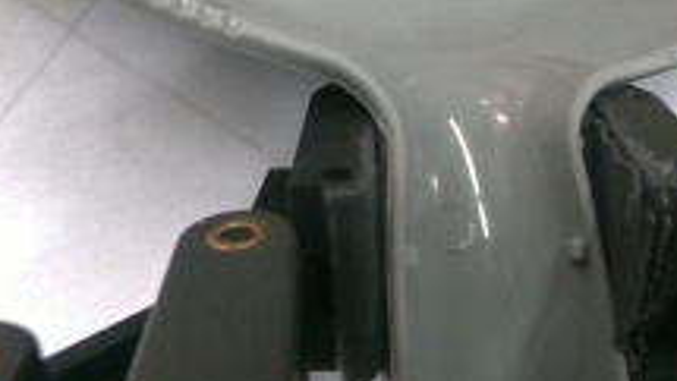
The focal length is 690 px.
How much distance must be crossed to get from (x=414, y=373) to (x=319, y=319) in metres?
0.01

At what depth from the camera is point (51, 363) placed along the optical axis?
2.88 inches

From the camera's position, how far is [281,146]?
0.12m

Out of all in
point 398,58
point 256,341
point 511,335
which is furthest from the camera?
point 398,58

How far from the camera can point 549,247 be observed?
0.09 meters

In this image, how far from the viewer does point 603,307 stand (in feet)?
0.27

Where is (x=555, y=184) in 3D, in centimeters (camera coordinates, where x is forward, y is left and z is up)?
(9.1, -3.0, 0.1)

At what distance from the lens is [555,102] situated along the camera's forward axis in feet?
0.31

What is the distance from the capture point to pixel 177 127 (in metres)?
0.12

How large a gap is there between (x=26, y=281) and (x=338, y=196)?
5.8cm

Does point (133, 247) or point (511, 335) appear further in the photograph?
point (133, 247)

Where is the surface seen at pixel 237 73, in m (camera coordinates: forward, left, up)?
(0.122, 0.017, 0.020)

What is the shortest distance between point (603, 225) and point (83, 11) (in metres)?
0.09

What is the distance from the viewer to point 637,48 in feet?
0.33

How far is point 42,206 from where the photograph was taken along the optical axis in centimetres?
11.3

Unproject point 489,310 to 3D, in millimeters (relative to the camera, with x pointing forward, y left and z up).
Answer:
(85, -19, -15)

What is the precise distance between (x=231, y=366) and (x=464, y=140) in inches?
1.90

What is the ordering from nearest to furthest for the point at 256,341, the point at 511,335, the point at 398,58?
the point at 256,341, the point at 511,335, the point at 398,58

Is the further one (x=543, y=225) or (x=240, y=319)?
(x=543, y=225)

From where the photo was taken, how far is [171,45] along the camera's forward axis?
0.12 meters
